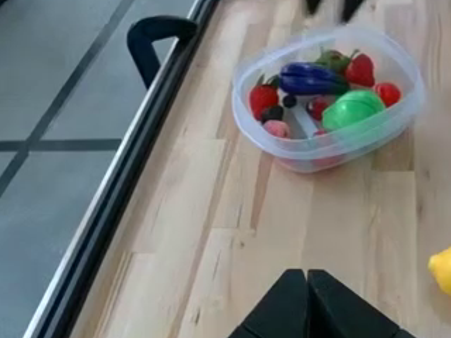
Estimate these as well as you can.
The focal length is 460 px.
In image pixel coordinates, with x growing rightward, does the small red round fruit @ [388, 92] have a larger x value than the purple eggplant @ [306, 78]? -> yes
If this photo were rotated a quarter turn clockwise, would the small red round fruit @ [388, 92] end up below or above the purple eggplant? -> below
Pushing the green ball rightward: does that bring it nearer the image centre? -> no
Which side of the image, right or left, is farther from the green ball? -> left
